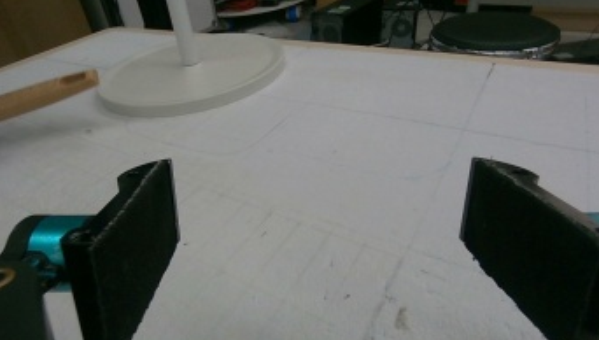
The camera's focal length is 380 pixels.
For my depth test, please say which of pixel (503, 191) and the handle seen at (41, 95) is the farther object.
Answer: the handle seen at (41, 95)
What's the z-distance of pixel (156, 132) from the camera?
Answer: ~0.322 m
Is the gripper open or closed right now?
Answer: The gripper is open, with a wide gap between its two jaws.
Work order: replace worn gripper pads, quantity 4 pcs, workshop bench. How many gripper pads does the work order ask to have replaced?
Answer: The work order asks for 4 gripper pads to be replaced.
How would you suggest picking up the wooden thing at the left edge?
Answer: Grip it around its wooden shaft.
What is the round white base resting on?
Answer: The round white base is resting on the white tabletop.
